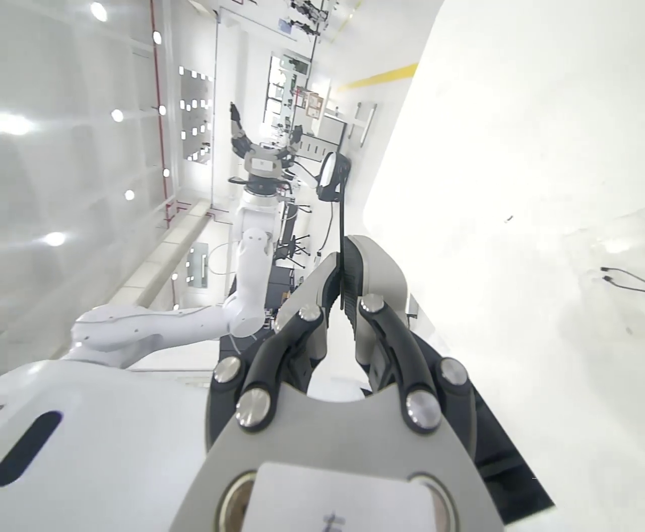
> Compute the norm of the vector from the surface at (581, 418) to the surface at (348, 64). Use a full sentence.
The surface at (581, 418) and the surface at (348, 64) are 484 cm apart.
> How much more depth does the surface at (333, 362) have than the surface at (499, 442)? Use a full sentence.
The depth of the surface at (333, 362) minus the depth of the surface at (499, 442) comes out to 188 cm.
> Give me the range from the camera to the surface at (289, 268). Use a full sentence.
The camera sees the surface at (289, 268) at a depth of 498 cm.
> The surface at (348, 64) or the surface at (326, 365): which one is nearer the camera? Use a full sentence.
When the surface at (348, 64) and the surface at (326, 365) are compared by distance to the camera, the closer is the surface at (326, 365).
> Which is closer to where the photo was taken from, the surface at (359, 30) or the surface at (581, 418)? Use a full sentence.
Of the surface at (359, 30) and the surface at (581, 418), the camera is closer to the surface at (581, 418).
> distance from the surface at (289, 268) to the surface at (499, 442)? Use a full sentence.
The vector from the surface at (289, 268) to the surface at (499, 442) has a length of 467 cm.
